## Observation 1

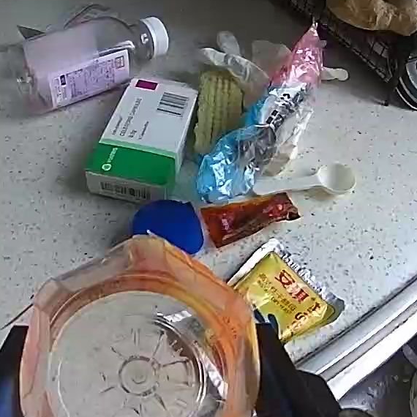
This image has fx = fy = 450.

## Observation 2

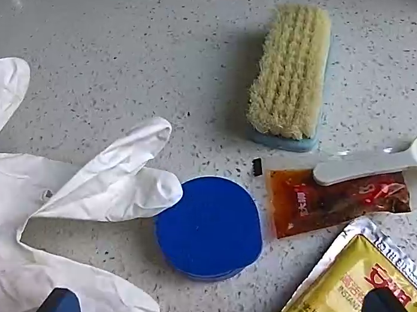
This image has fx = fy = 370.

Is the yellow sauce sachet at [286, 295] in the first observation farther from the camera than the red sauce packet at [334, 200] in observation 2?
Yes.
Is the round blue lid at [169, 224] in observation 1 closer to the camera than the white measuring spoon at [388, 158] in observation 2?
No.
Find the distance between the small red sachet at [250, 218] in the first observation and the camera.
30.2 cm.
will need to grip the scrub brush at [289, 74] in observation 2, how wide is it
3.4 cm.
